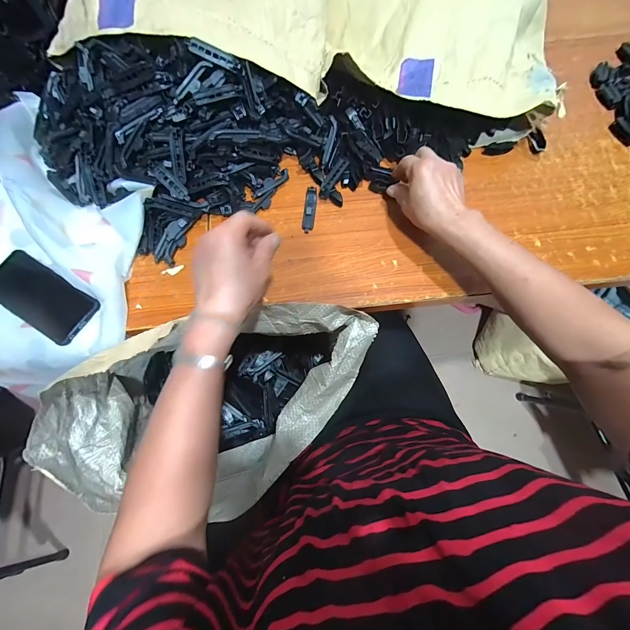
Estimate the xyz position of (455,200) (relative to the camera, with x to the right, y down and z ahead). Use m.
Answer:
(0.173, -0.141, 0.361)

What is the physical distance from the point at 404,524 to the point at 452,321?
3.427ft

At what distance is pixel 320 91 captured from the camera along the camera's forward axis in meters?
0.486

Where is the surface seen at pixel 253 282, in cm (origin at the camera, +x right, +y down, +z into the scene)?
(-6.1, -3.2, 28.9)

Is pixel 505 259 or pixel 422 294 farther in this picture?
pixel 422 294

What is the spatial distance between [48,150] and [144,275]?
0.877 ft

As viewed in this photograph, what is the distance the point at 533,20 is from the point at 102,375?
0.911m

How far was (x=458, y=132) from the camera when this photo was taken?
0.487 meters

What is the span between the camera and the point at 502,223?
44.9cm

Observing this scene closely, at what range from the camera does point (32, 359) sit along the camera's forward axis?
1.370 ft

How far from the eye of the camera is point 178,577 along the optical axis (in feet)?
0.728

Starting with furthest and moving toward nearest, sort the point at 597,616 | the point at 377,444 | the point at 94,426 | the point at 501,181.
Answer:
1. the point at 501,181
2. the point at 94,426
3. the point at 377,444
4. the point at 597,616

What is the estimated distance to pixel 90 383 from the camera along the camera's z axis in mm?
425

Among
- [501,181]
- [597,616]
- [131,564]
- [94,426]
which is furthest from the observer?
[501,181]

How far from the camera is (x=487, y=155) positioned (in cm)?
48.8

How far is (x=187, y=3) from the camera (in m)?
0.391

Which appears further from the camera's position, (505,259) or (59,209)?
(59,209)

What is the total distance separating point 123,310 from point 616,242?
0.719 metres

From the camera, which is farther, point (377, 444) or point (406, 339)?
point (406, 339)

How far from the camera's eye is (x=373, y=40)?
500 mm

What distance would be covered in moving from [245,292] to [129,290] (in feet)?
0.825

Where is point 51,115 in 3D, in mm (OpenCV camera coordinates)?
(-432, -328, 483)

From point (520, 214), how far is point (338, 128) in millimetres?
311
